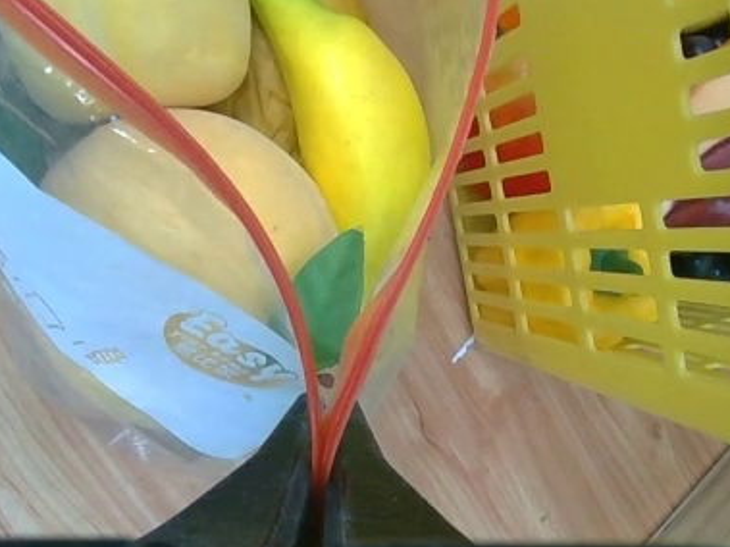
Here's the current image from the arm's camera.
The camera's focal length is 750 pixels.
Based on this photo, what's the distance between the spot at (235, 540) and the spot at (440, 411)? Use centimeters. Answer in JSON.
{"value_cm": 31.6}
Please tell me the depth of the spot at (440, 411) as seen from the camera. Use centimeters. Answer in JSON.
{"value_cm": 38.5}
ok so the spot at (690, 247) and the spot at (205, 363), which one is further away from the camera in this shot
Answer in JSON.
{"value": "spot at (690, 247)"}
